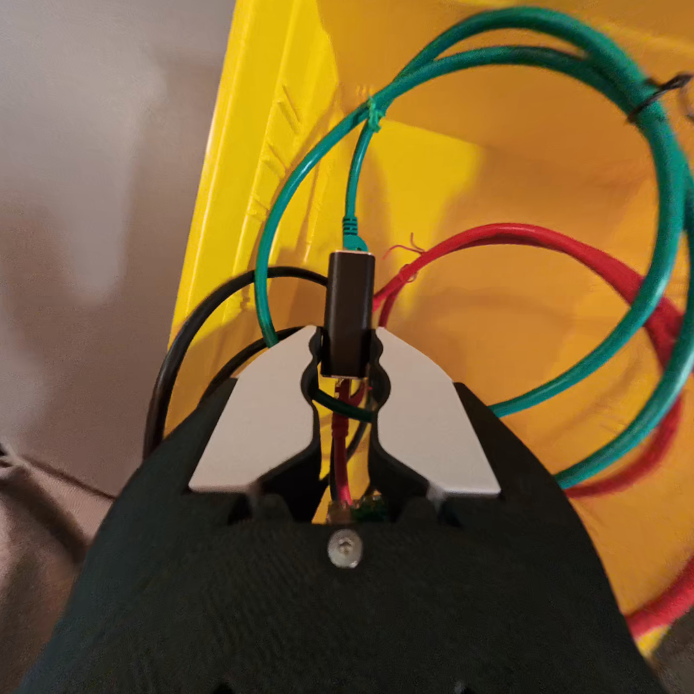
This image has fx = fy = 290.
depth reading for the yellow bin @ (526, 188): 18.1 cm
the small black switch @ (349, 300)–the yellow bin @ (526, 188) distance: 14.6 cm
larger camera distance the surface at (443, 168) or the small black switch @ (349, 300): The surface at (443, 168)
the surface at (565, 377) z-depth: 10.7 cm
